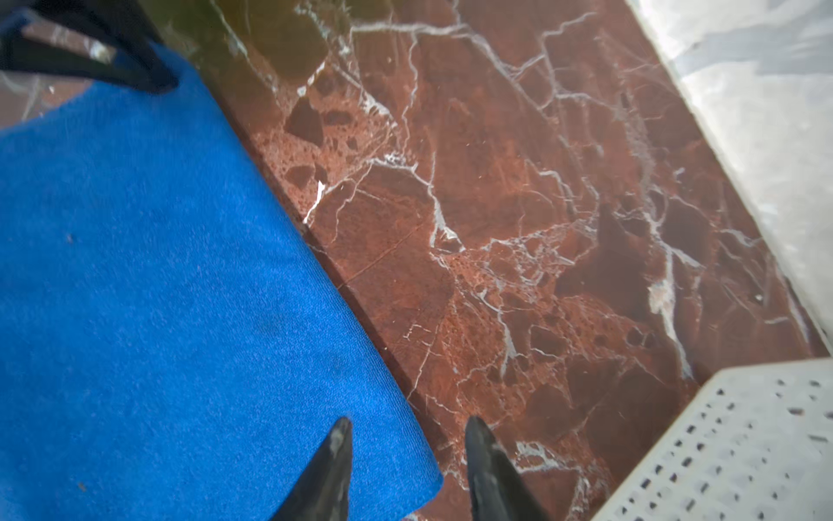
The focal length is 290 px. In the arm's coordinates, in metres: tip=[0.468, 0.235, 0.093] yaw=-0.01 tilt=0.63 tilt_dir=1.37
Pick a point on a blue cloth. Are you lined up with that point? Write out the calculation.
Blue cloth: pixel (189, 355)
Going straight down, the gripper lands at: (384, 374)
Offset right in the picture: about -0.108 m
Offset up in the picture: about 0.013 m
Picture right, in the arm's axes = (cos(yaw), sin(yaw)) = (cos(-0.01), sin(-0.01)) = (1.000, -0.010)
Picture up, in the arm's axes = (-sin(yaw), cos(yaw)) = (0.010, 1.000)
Move = offset right * picture right + offset up * picture up = -0.108 * (1.000, -0.010) + 0.013 * (0.010, 1.000) = (-0.108, 0.014) m
Goal = tip + move = (0.468, 0.235) + (-0.108, 0.014) = (0.360, 0.249) m
Length of the move = sqrt((-0.108)^2 + 0.014^2) = 0.109 m
Lined up (within 0.02 m)? 0.109 >= 0.02, so no
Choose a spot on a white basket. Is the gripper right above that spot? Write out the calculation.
White basket: pixel (739, 462)
Going straight down, the gripper lands at: (384, 374)
Offset right in the picture: about 0.176 m
Offset up in the picture: about -0.036 m
Picture right, in the arm's axes = (cos(yaw), sin(yaw)) = (cos(-0.01), sin(-0.01)) = (1.000, -0.010)
Picture up, in the arm's axes = (-sin(yaw), cos(yaw)) = (0.010, 1.000)
Move = offset right * picture right + offset up * picture up = 0.176 * (1.000, -0.010) + (-0.036) * (0.010, 1.000) = (0.176, -0.038) m
Goal = tip + move = (0.468, 0.235) + (0.176, -0.038) = (0.644, 0.197) m
Length of the move = sqrt(0.176^2 + (-0.038)^2) = 0.180 m
Lined up (within 0.02 m)? 0.180 >= 0.02, so no
